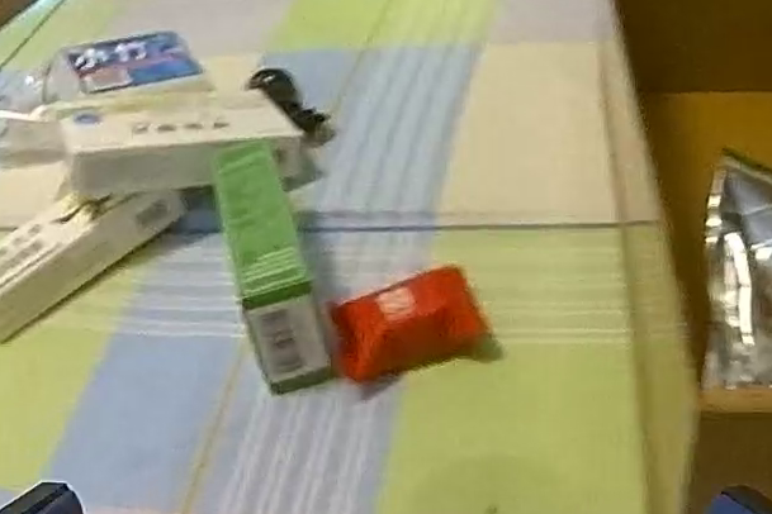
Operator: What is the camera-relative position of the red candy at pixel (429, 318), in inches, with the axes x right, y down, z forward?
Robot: (0.6, 0.9, 15.5)
